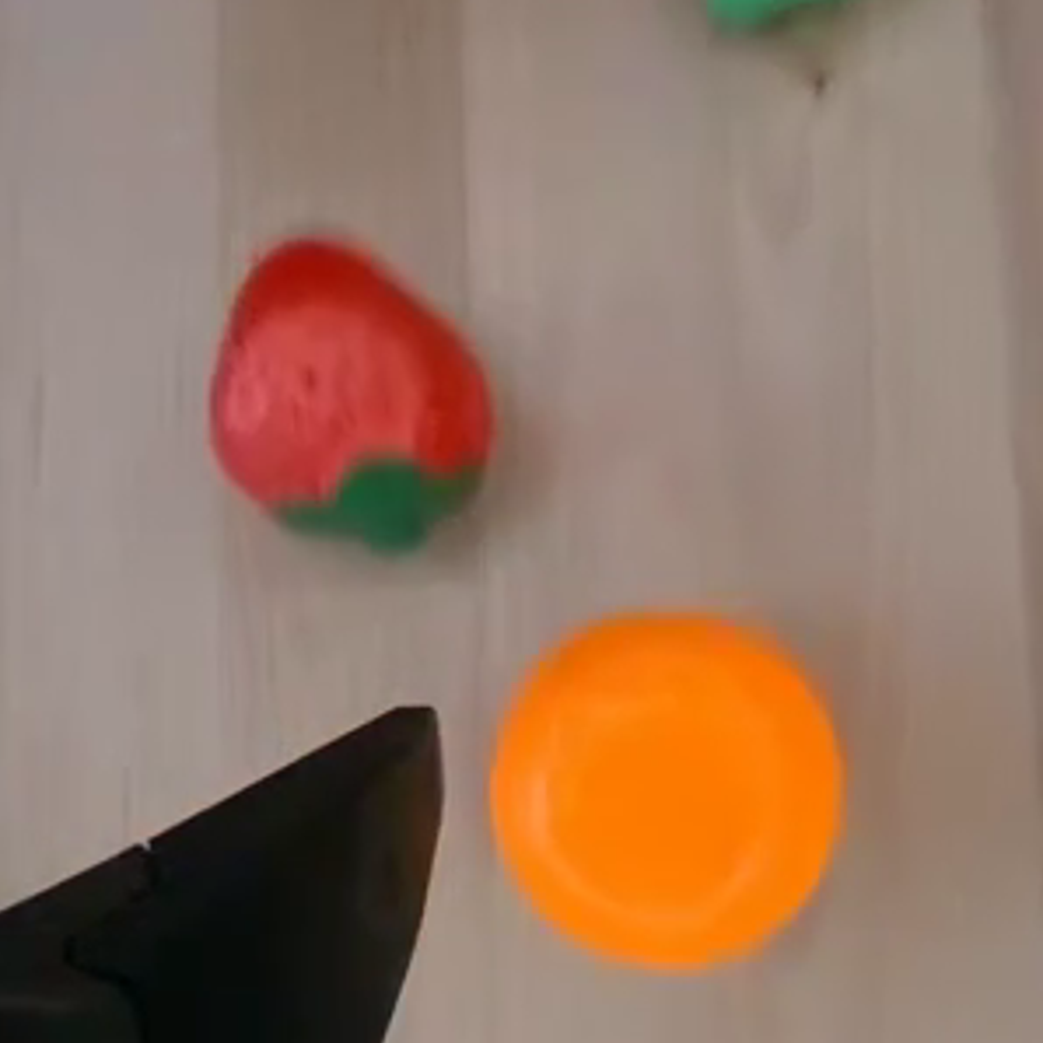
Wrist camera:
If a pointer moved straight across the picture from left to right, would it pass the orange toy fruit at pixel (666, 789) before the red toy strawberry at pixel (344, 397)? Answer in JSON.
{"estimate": "no"}
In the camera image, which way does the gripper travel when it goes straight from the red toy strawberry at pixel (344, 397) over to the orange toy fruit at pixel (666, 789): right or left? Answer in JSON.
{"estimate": "right"}
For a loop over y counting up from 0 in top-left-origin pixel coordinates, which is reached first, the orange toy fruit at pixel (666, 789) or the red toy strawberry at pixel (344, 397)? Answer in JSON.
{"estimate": "the red toy strawberry"}
